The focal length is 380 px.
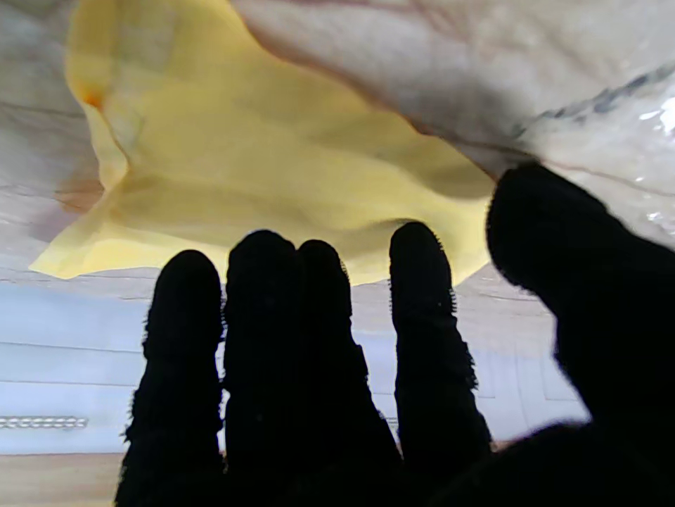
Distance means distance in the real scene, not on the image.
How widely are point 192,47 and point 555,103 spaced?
68mm

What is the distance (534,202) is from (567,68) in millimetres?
24

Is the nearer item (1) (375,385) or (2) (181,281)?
(2) (181,281)

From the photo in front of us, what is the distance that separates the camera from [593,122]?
7.7cm

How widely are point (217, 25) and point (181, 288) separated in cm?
6.3

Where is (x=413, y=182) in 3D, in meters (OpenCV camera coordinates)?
(0.020, -0.019, 0.102)

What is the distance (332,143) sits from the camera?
0.298 ft

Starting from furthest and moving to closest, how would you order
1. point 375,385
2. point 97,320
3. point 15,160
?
point 375,385 > point 97,320 > point 15,160

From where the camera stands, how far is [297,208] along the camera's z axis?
0.122 meters

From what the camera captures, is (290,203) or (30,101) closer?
(30,101)

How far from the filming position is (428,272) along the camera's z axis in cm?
11.7

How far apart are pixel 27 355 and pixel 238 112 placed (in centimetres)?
31.6

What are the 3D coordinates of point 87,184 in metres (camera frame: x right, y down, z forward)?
(-0.078, -0.021, 0.120)

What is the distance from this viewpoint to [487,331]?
12.58 inches

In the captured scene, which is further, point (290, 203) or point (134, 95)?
point (290, 203)

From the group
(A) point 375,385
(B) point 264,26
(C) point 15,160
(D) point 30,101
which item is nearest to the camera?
(B) point 264,26

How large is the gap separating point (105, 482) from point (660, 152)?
37.7 cm

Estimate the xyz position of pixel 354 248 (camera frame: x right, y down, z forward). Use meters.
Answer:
(0.007, -0.002, 0.148)

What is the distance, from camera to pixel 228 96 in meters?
0.078

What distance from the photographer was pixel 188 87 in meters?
0.077

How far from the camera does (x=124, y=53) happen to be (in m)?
0.070

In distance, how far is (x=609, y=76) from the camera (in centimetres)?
6.6
